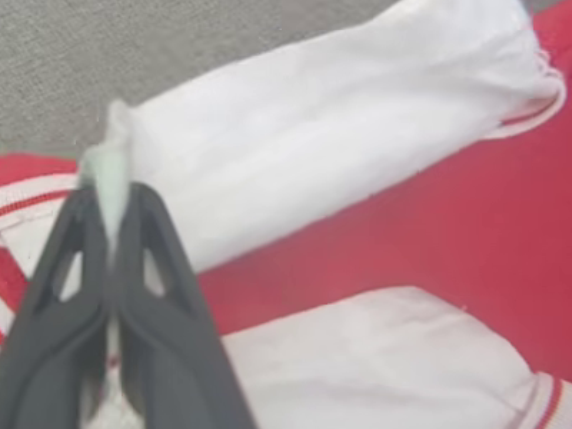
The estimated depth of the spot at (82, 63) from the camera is 268 mm.
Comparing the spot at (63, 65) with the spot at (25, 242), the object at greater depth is the spot at (63, 65).
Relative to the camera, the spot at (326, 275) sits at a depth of 251 mm.
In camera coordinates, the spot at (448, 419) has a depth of 234 mm.
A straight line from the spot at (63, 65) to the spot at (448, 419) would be 185 mm long.
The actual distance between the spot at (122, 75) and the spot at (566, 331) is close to 187 mm.
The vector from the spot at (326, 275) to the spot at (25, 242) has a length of 104 mm.
